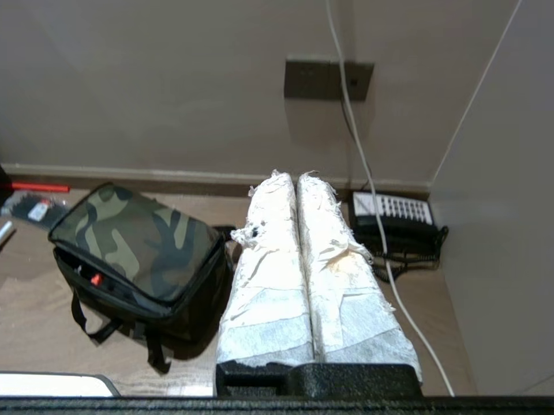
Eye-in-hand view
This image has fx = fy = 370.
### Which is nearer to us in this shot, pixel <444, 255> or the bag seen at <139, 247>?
The bag seen at <139, 247>

